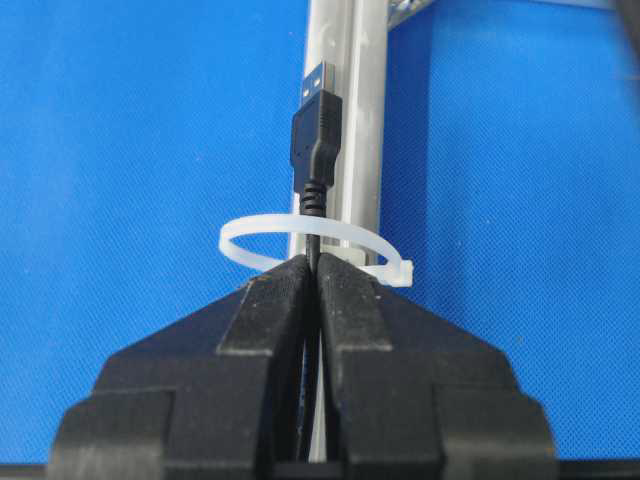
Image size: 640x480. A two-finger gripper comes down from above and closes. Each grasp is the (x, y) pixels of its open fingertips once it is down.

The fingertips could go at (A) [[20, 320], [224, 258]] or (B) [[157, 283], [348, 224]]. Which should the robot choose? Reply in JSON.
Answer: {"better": "B", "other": "finger_hits_object"}

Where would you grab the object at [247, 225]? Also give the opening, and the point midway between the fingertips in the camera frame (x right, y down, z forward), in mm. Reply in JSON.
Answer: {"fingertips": [[244, 209], [271, 309]], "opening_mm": 31, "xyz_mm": [-17, 3, 185]}

